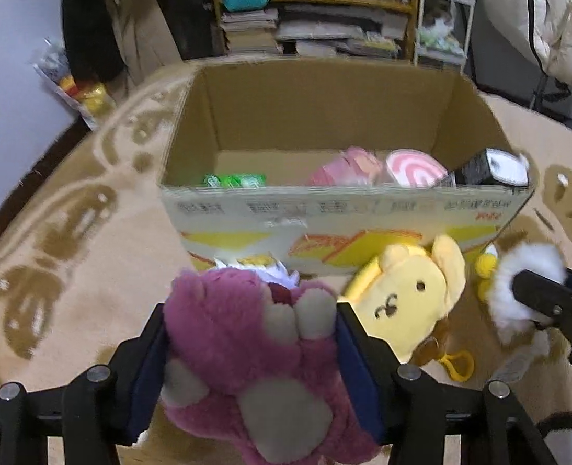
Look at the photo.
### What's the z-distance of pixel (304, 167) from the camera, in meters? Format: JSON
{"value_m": 0.322}

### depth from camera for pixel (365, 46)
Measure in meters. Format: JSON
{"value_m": 0.996}

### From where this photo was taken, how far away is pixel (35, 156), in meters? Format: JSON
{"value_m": 0.920}

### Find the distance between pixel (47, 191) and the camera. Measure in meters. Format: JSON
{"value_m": 0.341}

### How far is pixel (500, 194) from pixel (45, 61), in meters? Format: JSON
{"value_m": 1.225}

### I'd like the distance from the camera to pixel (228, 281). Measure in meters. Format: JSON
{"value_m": 0.104}

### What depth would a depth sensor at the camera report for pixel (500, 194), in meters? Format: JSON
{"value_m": 0.171}

